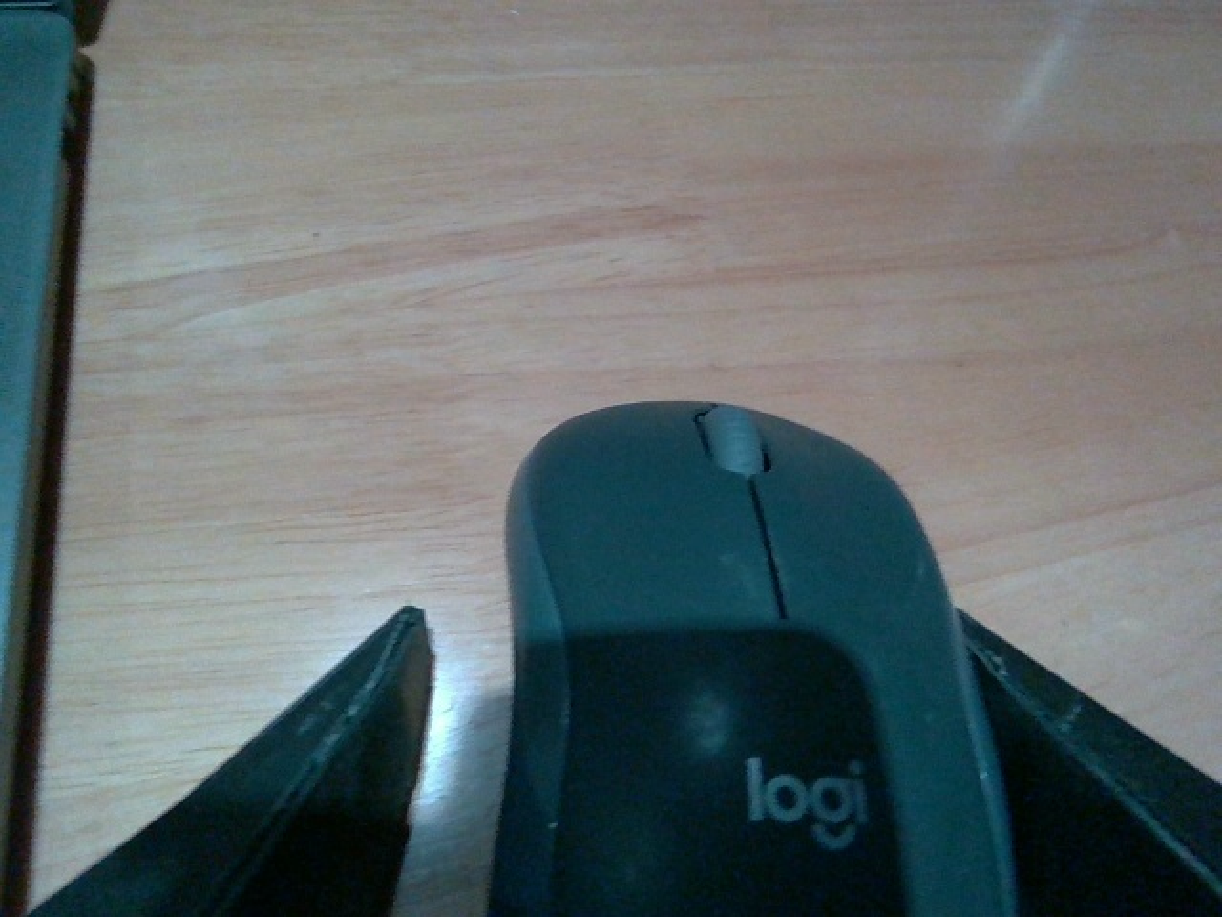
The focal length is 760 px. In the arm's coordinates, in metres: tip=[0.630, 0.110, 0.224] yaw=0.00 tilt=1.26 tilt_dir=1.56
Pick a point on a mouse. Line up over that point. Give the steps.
Mouse: at (724, 554)
Where the gripper would land: (671, 638)
Gap right in the picture: about 0.004 m
Gap up in the picture: about 0.000 m
Picture right, in the arm's axes = (cos(yaw), sin(yaw)) = (cos(0.00), sin(0.00)) = (1.000, 0.000)
Picture up, in the arm's axes = (-sin(yaw), cos(yaw)) = (0.000, 1.000)
Move = gap right * picture right + gap up * picture up = 0.004 * (1.000, 0.000) + 0.000 * (0.000, 1.000) = (0.004, 0.000) m
New position = tip + move = (0.630, 0.110) + (0.004, 0.000) = (0.634, 0.110) m
Distance to move = sqrt(0.004^2 + 0.000^2) = 0.004 m
Lined up before the move (within 0.02 m)? 0.004 < 0.02, so yes
